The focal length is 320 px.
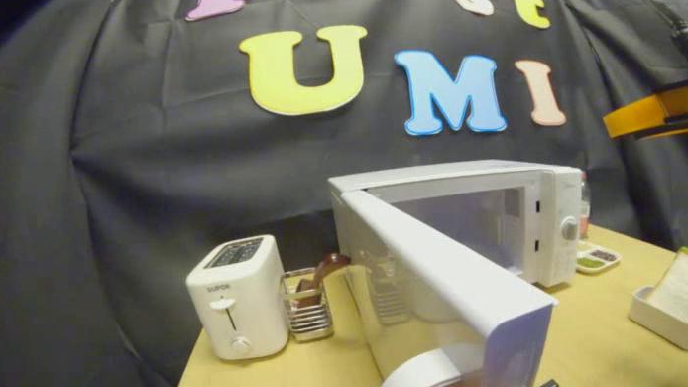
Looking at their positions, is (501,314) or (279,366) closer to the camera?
(501,314)

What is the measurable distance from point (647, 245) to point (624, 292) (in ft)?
1.308

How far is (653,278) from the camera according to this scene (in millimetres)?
442

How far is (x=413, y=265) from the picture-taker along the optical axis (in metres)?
0.157

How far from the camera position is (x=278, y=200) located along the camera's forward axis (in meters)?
0.793

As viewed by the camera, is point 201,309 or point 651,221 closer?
point 201,309

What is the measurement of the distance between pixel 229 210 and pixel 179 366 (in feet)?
1.876

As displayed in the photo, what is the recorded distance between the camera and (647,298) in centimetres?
34.9

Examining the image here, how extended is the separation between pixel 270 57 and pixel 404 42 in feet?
1.312

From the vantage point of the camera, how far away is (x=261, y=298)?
0.457 meters

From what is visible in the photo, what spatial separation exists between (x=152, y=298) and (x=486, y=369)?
897 millimetres

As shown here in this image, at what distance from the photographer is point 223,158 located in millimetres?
759

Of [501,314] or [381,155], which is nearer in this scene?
[501,314]

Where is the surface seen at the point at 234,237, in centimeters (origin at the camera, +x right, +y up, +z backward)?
(-28.2, -11.6, -77.2)

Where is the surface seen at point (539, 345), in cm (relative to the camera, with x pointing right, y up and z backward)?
(7.8, -6.6, -9.5)

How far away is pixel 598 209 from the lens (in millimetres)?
953

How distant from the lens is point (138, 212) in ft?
2.321
